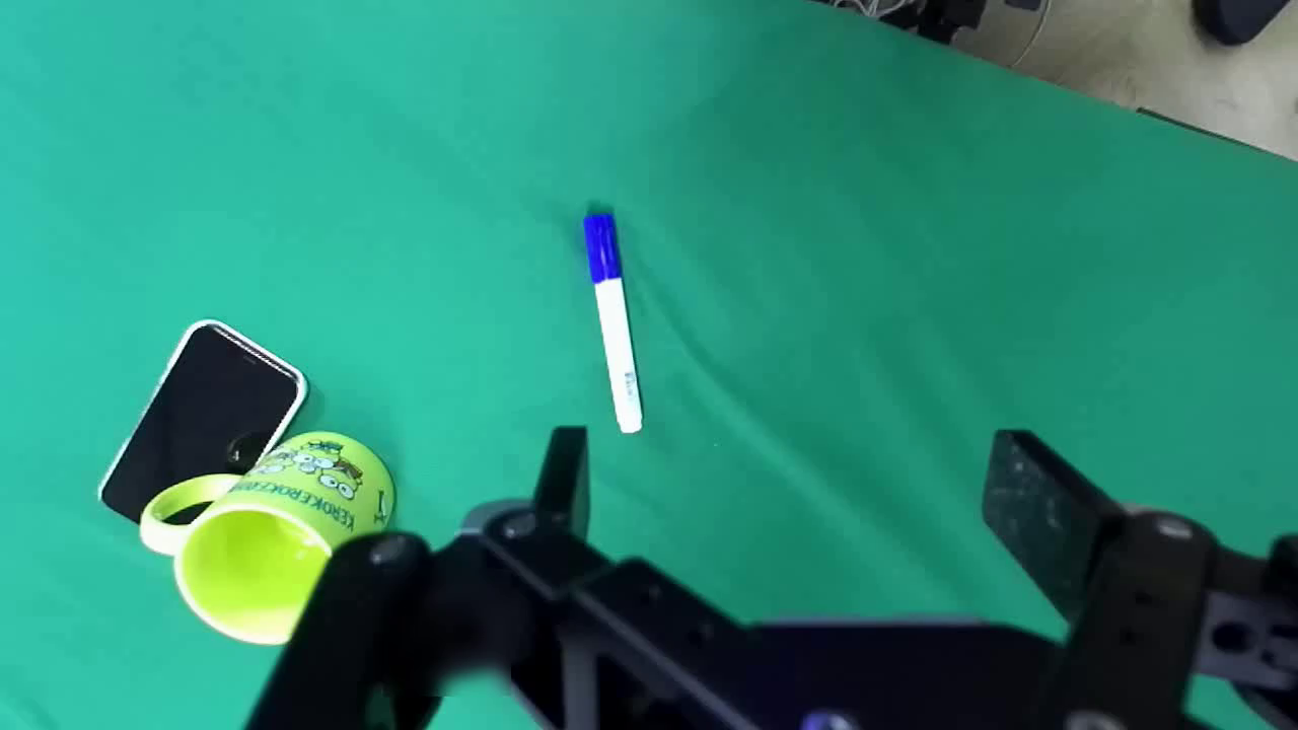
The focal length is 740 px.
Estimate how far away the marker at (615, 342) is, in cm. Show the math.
Physical size ≈ 13.3 cm
Edges: (597, 215), (629, 432)
Apparent size = √((629 − 597)² + (432 − 215)²) = 219 px
Depth = focal length × physical size / apparent size = 740 × 13.3 / 219 = 44.9 cm
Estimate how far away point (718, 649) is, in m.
0.082
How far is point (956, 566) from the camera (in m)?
0.504
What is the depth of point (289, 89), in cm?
40.6
